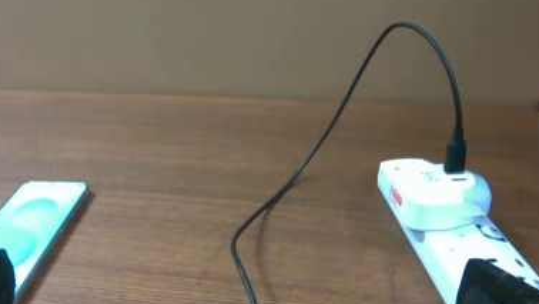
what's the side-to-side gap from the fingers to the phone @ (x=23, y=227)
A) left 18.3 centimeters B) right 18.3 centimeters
A
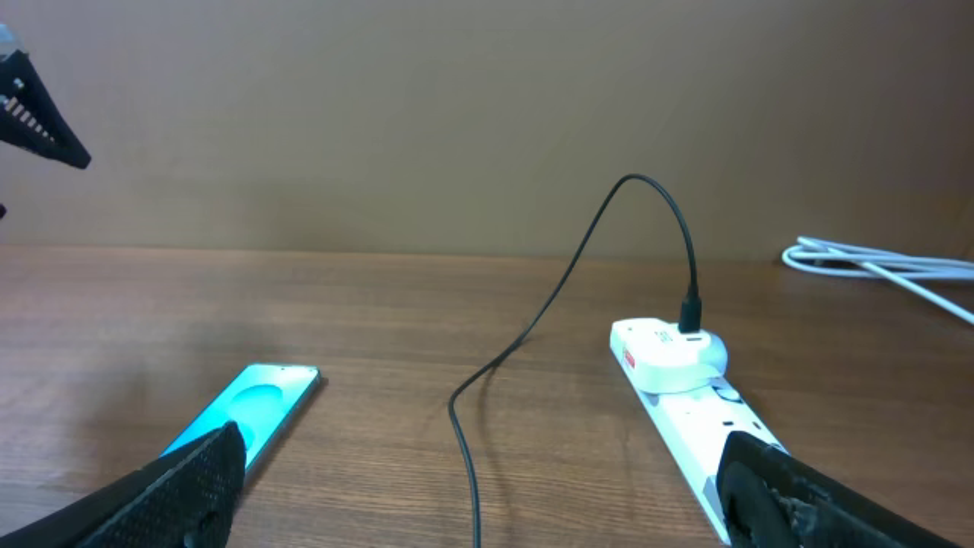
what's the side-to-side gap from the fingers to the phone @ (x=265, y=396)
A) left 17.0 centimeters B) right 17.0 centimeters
A
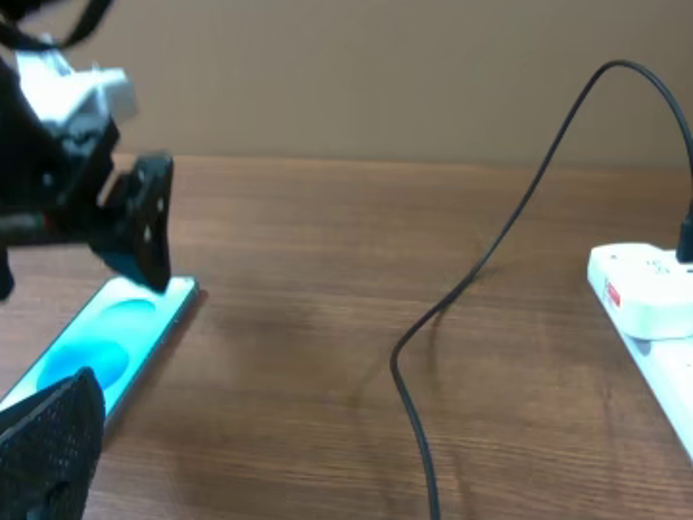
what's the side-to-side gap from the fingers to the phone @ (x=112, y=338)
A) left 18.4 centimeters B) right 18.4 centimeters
A
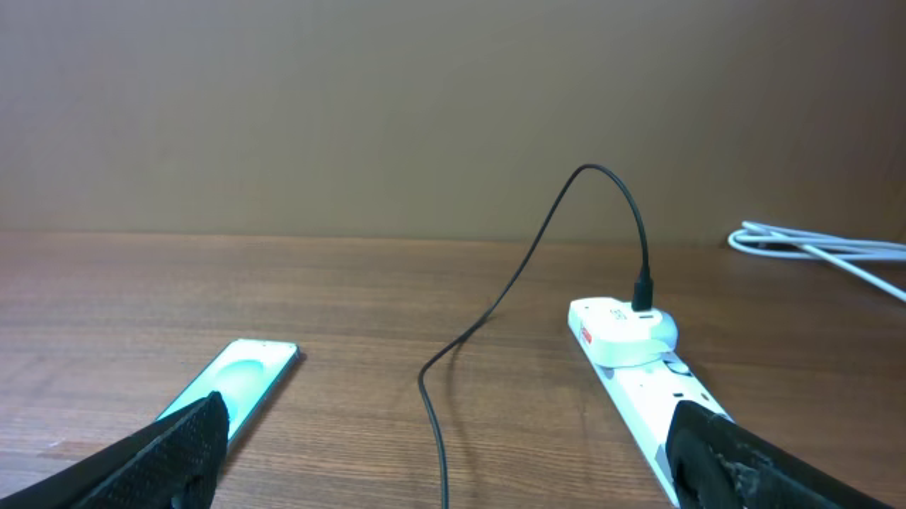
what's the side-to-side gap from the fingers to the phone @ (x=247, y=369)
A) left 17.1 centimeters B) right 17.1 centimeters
A
